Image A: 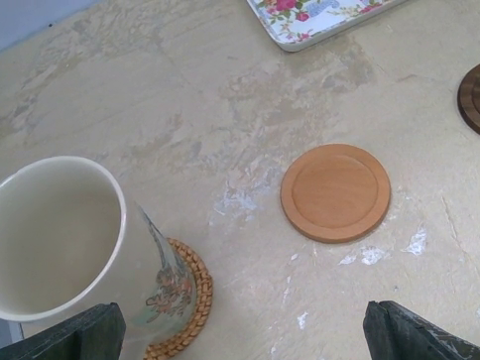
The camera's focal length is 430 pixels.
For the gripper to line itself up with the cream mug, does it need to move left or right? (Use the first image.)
left

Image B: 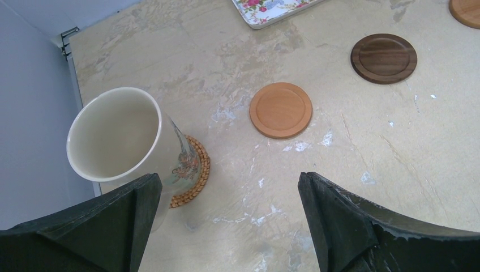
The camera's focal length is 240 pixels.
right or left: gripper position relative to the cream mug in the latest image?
right

